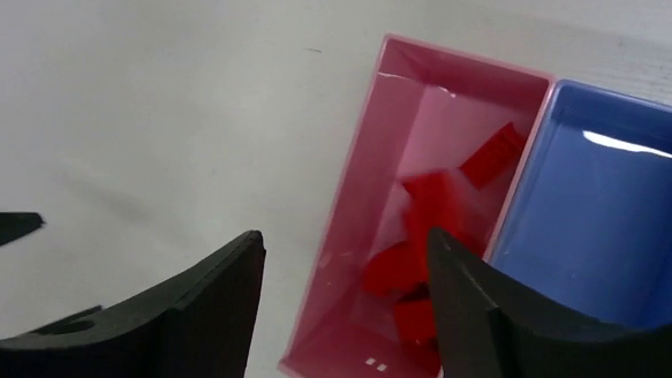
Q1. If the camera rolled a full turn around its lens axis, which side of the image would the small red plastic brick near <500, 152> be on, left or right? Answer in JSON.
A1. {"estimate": "right"}

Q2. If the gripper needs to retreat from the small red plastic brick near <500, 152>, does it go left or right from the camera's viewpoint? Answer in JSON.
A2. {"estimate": "left"}

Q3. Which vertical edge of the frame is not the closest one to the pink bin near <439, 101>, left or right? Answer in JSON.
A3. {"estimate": "left"}

